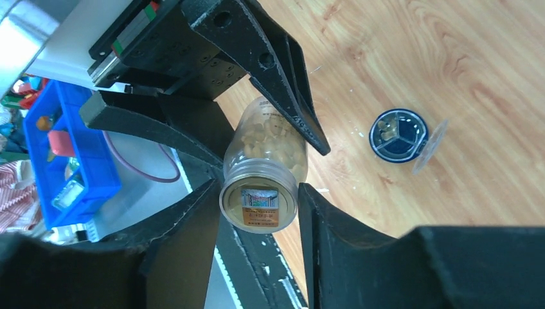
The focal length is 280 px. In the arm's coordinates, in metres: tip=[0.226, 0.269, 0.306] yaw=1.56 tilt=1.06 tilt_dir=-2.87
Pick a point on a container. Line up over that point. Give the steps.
Container: pixel (265, 160)
Where the gripper would land: (258, 186)
Gap right in the picture ~ 0.009 m
Gap up in the picture ~ 0.013 m
Picture right, in the arm's axes = (cos(yaw), sin(yaw)) = (cos(1.56), sin(1.56)) = (0.011, 1.000)
Picture up, in the arm's axes = (-sin(yaw), cos(yaw)) = (-1.000, 0.011)
Move = gap right * picture right + gap up * picture up = 0.009 * (0.011, 1.000) + 0.013 * (-1.000, 0.011) = (-0.013, 0.009) m
Target = tip + move = (0.226, 0.269) + (-0.013, 0.009) = (0.213, 0.278) m
Distance to move = sqrt((-0.013)**2 + 0.009**2) = 0.016 m
Lined up before the move (within 0.02 m)? 0.016 < 0.02, so yes
